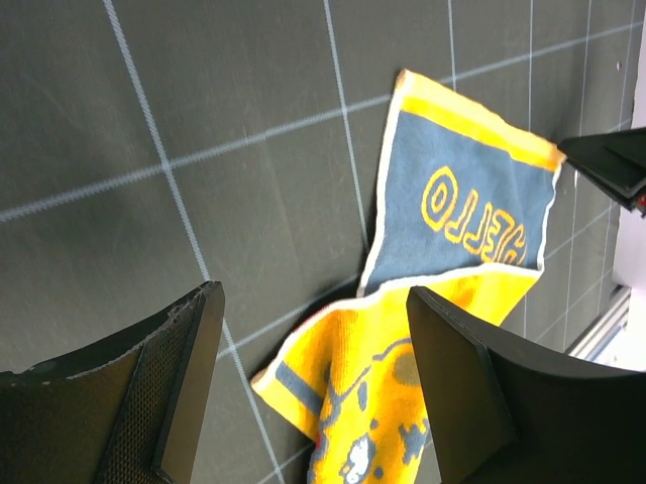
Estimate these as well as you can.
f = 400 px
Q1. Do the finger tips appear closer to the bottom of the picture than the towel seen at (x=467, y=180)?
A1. Yes.

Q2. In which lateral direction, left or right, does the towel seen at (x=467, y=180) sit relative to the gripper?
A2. Right, that's it.

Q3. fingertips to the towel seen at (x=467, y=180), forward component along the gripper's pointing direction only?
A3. Estimated 0.162 m.

